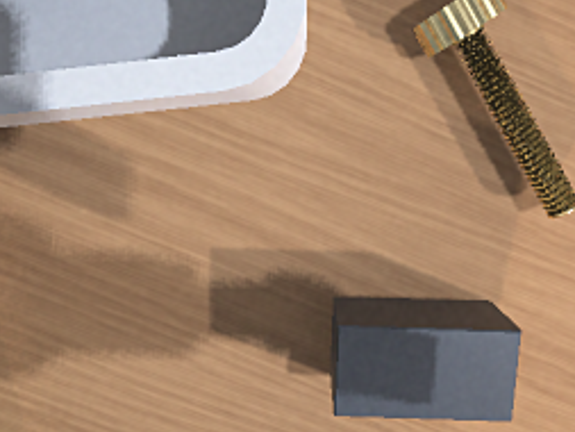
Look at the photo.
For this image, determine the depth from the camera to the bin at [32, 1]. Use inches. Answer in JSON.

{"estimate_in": 7.9}

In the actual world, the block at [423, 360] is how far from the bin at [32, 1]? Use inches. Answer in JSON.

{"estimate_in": 6.0}

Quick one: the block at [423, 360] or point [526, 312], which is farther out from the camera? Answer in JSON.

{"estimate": "point [526, 312]"}

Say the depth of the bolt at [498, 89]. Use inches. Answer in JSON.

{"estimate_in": 7.4}

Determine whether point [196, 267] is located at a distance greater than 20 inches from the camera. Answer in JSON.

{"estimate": false}

